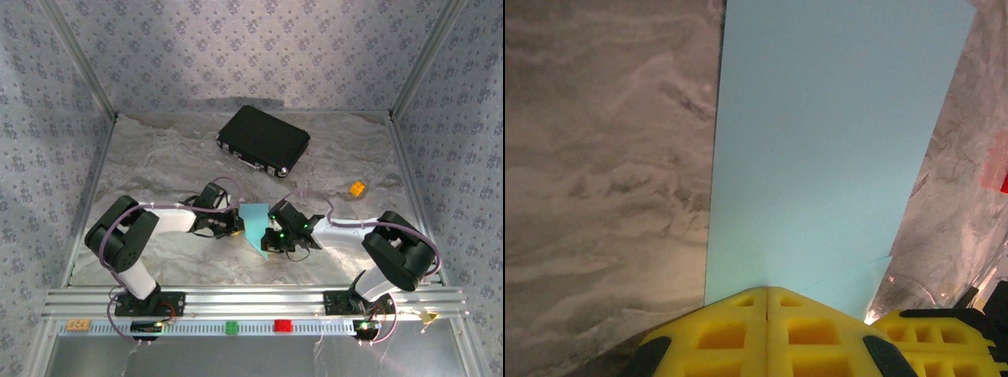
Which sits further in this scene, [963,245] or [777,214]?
[963,245]

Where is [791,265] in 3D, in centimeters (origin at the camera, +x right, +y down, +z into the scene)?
(1.0, 2.4, 9.8)

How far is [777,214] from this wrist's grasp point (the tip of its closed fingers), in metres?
0.029

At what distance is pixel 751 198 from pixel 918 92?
0.286 feet

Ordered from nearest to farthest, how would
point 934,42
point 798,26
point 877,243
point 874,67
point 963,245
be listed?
point 798,26
point 874,67
point 934,42
point 877,243
point 963,245

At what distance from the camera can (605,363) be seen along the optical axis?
6.3cm

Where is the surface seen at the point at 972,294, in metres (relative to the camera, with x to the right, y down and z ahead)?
(0.300, 0.150, 0.430)

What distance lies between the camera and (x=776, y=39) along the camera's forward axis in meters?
0.065

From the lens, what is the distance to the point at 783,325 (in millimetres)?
68

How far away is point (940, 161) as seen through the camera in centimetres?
16.3

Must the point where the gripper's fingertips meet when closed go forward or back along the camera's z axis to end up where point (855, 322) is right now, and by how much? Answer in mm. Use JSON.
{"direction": "back", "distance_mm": 24}

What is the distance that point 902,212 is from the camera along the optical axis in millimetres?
150

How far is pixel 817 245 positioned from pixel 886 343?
0.046 metres

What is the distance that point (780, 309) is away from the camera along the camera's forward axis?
7.5 cm

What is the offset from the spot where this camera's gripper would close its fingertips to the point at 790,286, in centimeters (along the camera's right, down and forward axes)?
(0.9, -0.3, 0.9)

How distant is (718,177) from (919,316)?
0.141 metres

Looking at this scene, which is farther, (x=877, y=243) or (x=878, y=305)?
(x=878, y=305)

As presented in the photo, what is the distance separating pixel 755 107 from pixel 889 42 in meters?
0.055

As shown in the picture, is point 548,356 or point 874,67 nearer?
point 548,356

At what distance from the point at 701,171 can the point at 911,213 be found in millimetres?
133

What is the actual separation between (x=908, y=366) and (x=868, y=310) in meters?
0.120

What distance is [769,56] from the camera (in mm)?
66

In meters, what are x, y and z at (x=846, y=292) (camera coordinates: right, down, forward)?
(0.038, 0.046, 0.135)

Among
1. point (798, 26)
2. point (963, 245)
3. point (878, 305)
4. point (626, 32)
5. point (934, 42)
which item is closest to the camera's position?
point (626, 32)

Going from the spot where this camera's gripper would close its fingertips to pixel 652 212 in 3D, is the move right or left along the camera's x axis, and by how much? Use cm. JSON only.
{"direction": "left", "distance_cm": 2.2}

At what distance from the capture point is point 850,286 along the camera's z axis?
13.7cm

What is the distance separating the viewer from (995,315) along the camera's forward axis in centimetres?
16.0
